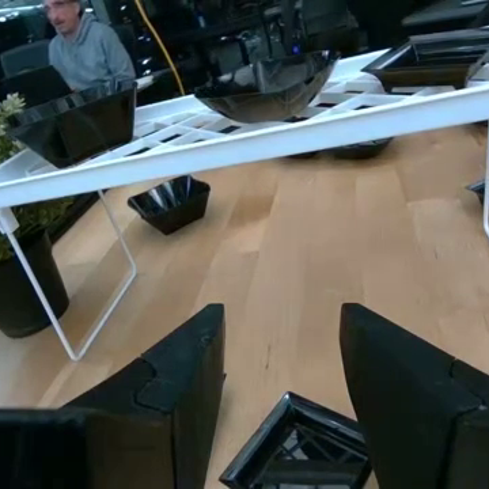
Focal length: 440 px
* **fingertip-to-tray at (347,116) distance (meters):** 0.13
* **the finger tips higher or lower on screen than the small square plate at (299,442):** higher
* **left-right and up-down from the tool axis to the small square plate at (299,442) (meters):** 0.02 to the right, 0.12 down
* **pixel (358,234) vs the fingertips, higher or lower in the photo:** higher
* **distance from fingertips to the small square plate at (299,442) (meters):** 0.15
